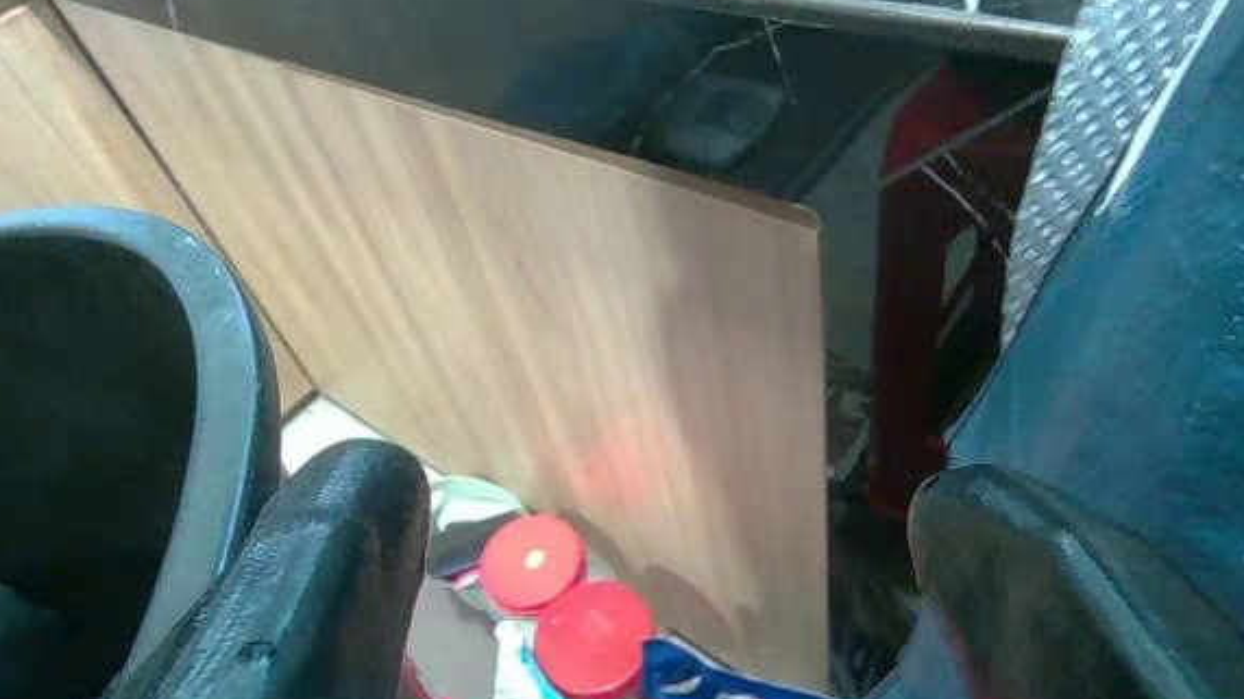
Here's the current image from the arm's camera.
Measured in 3D, the distance from the red-lidded jar at (593, 630) to the red-capped container at (534, 554) is 120 mm.
A gripper closing on the red-capped container at (534, 554) needs an opening of about 110 mm.
